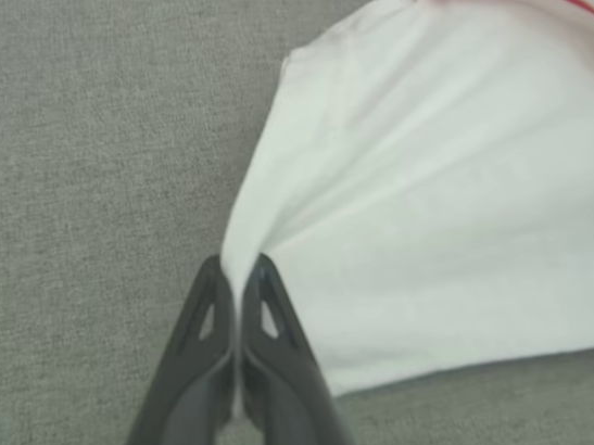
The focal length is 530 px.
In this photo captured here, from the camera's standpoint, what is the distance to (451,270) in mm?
152

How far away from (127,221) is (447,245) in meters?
0.09

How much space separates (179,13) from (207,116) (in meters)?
0.05

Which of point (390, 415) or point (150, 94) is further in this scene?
point (150, 94)

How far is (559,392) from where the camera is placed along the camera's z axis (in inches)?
6.06

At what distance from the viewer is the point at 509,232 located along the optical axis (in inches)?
6.17

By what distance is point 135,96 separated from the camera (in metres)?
0.18

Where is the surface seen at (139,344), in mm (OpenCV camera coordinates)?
(-42, 33, 140)

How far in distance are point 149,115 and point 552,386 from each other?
0.479 ft

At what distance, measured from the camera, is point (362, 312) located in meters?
0.14

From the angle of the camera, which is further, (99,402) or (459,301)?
(459,301)

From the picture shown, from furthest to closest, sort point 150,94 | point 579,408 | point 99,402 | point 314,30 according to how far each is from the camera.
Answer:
point 314,30, point 150,94, point 579,408, point 99,402

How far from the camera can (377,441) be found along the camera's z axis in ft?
0.46

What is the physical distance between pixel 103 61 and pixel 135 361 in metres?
0.11

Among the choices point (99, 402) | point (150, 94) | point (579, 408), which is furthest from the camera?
point (150, 94)

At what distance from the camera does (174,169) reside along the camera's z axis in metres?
0.17

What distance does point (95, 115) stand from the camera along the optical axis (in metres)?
0.17

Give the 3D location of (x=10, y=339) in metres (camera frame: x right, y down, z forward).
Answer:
(-0.078, 0.032, 0.135)

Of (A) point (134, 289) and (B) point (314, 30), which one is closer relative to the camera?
(A) point (134, 289)

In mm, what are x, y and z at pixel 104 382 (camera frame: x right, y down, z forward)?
(-50, 43, 134)

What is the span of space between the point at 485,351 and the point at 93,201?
121 mm

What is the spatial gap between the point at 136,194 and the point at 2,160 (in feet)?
0.15

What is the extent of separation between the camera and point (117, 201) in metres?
0.16
